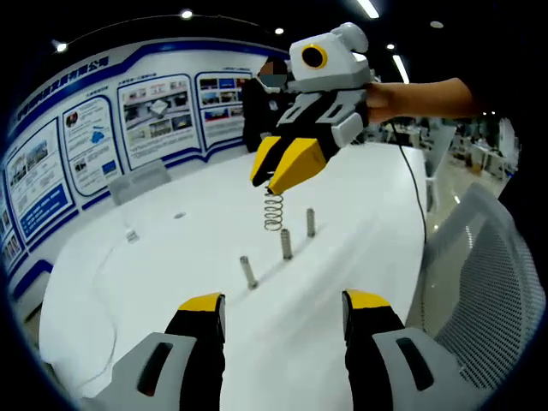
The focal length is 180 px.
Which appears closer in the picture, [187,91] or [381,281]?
[381,281]

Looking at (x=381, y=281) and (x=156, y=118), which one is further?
(x=156, y=118)

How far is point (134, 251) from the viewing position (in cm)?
35.5

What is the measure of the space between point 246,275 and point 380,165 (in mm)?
795

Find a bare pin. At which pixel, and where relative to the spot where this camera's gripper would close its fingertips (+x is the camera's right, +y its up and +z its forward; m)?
[250, 272], offset (-0.044, -0.029, 0.125)

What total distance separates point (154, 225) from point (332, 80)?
580mm

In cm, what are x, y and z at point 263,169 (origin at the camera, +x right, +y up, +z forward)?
(-1.3, 3.3, 14.4)

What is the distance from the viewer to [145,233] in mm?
435

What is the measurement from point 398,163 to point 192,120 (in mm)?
2221

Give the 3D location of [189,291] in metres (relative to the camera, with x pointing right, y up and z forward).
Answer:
(-0.148, -0.135, 0.253)

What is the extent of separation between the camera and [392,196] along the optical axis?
18.17 inches

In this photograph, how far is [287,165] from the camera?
12.5 cm

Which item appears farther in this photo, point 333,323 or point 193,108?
point 193,108

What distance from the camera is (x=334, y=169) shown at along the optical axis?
74.0 centimetres

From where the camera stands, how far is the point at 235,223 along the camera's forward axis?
43.1 centimetres

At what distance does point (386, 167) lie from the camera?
28.31 inches

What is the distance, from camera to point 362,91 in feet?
0.430

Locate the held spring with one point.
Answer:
(274, 211)

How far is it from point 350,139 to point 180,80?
2.441m
